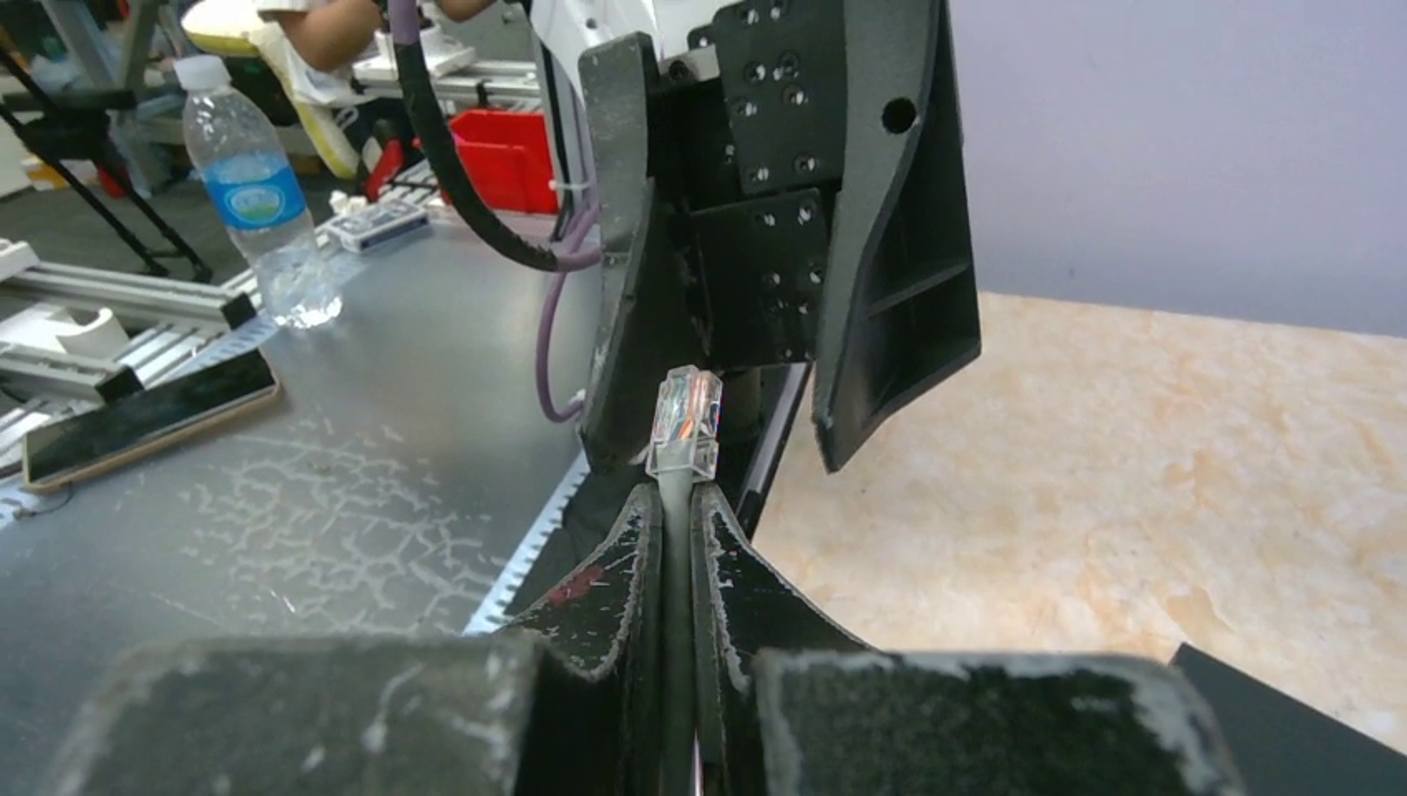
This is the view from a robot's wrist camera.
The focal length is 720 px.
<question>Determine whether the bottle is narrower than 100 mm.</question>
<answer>yes</answer>
